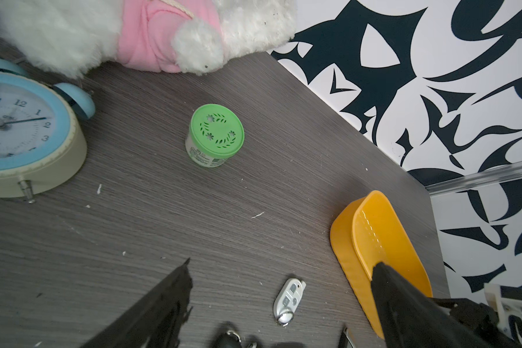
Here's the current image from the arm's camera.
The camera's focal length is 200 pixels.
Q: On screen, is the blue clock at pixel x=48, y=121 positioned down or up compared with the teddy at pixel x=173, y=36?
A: Down.
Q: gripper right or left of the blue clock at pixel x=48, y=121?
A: Right.
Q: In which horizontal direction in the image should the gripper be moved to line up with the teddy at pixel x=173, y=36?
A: Left.
